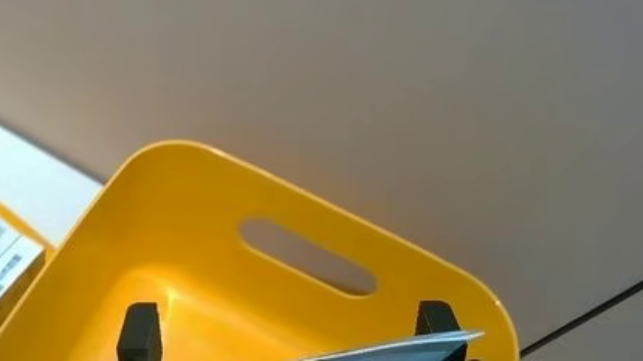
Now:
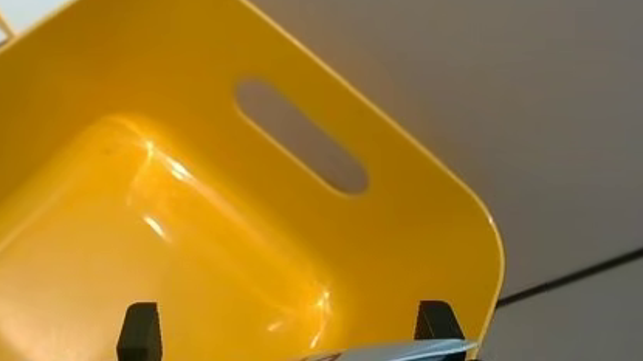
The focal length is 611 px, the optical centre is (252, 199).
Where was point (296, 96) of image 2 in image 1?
[297, 226]
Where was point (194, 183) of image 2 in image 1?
[217, 314]
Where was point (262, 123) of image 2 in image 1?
[268, 249]
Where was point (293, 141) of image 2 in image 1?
[300, 259]
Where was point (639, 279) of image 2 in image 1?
[634, 314]
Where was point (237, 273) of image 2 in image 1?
out of view
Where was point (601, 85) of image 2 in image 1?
[556, 170]
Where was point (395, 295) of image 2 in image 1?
out of view
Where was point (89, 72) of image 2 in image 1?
[108, 246]
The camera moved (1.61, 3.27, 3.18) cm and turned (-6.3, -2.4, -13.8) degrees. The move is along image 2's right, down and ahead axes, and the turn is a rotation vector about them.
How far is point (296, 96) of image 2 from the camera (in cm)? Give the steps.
Same point in image 1: (297, 226)
Lens distortion: small
With the camera's turn undone = (297, 226) rotated by (6.3, 2.4, 13.8) degrees = (323, 172)
Parallax in y = 172 - 96 = 76 px
Pixels from centre = 172 - 199 = -27 px
Depth = (focal length * move down - pixels from centre * move ahead) / parallax = (611 * 3.27 - (-27) * 3.18) / 76 = (1997.97 - (-85.86)) / 76 = 2083.83 / 76 = 27.4 cm
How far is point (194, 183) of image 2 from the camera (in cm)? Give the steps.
Same point in image 1: (217, 314)
Lens distortion: small
With the camera's turn undone = (217, 314) rotated by (6.3, 2.4, 13.8) degrees = (225, 238)
Parallax in y = 238 - 183 = 55 px
Pixels from centre = 238 - 199 = 39 px
Depth = (focal length * move down - pixels from centre * move ahead) / parallax = (611 * 3.27 - 39 * 3.18) / 55 = (1997.97 - 124.02) / 55 = 1873.95 / 55 = 34.1 cm
